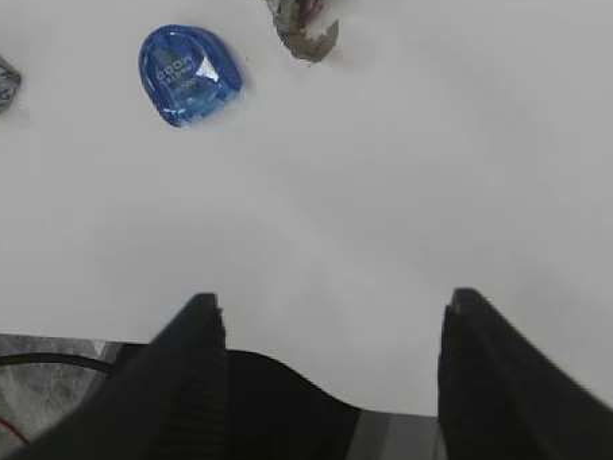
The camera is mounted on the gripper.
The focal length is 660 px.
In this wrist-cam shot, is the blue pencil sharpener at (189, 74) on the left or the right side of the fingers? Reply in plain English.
Relative to my fingers, the blue pencil sharpener at (189, 74) is on my left.
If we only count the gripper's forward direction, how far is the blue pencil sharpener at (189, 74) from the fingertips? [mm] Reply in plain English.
Measured along the approach axis, the fingertips are short of the blue pencil sharpener at (189, 74) by 169 millimeters.
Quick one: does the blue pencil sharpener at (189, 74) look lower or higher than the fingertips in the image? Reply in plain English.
In the image, the blue pencil sharpener at (189, 74) appears higher than the fingertips.
